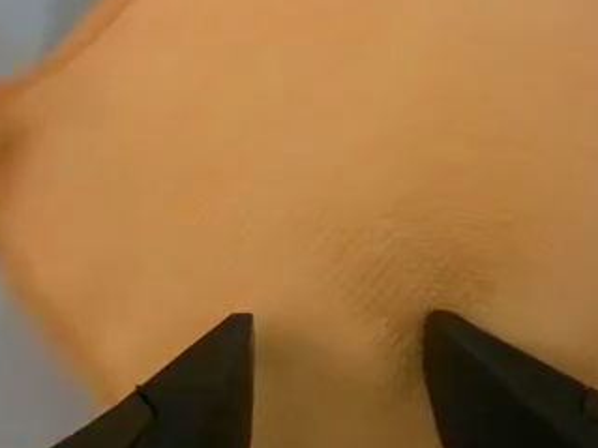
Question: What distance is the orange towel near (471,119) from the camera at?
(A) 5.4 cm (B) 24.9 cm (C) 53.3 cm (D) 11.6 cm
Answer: D

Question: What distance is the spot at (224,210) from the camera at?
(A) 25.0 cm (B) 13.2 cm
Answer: B

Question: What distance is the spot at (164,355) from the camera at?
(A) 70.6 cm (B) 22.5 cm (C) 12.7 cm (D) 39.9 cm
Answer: C

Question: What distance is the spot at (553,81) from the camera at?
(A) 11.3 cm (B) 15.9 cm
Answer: A

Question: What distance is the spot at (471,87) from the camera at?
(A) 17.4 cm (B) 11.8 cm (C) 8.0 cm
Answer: B

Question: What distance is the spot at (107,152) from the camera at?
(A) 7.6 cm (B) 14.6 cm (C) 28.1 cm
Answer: B

